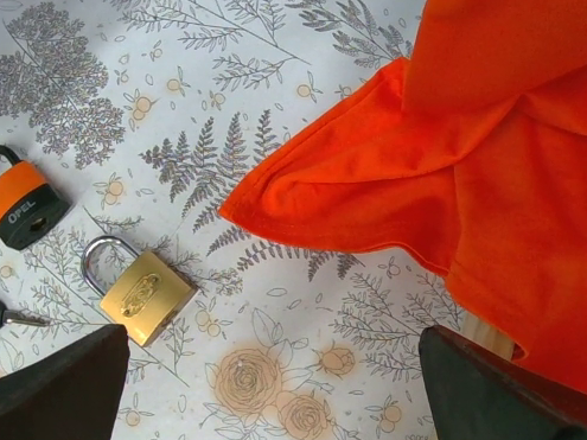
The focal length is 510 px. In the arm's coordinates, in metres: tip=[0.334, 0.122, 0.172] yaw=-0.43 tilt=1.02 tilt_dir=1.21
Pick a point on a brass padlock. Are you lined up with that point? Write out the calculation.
Brass padlock: pixel (151, 292)
Going straight down, the gripper lands at: (310, 341)
Error right in the picture ≈ -0.095 m
Error up in the picture ≈ 0.030 m
Picture right, in the arm's axes = (cos(yaw), sin(yaw)) = (cos(-0.43), sin(-0.43)) = (0.909, -0.417)
Picture up, in the arm's axes = (-sin(yaw), cos(yaw)) = (0.417, 0.909)
Move = error right × picture right + error up × picture up = -0.095 × (0.909, -0.417) + 0.030 × (0.417, 0.909) = (-0.074, 0.067) m
Goal = tip + move = (0.334, 0.122) + (-0.074, 0.067) = (0.260, 0.189) m
Length of the move = √((-0.074)² + 0.067²) = 0.100 m
Lined up (within 0.02 m)? 0.100 ≥ 0.02, so no
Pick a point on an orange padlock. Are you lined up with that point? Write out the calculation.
Orange padlock: pixel (25, 208)
Going straight down, the gripper lands at: (310, 341)
Error right in the picture ≈ -0.176 m
Error up in the picture ≈ 0.083 m
Picture right, in the arm's axes = (cos(yaw), sin(yaw)) = (cos(-0.43), sin(-0.43)) = (0.909, -0.417)
Picture up, in the arm's axes = (-sin(yaw), cos(yaw)) = (0.417, 0.909)
Move = error right × picture right + error up × picture up = -0.176 × (0.909, -0.417) + 0.083 × (0.417, 0.909) = (-0.125, 0.149) m
Goal = tip + move = (0.334, 0.122) + (-0.125, 0.149) = (0.209, 0.271) m
Length of the move = √((-0.125)² + 0.149²) = 0.194 m
Lined up (within 0.02 m)? 0.194 ≥ 0.02, so no
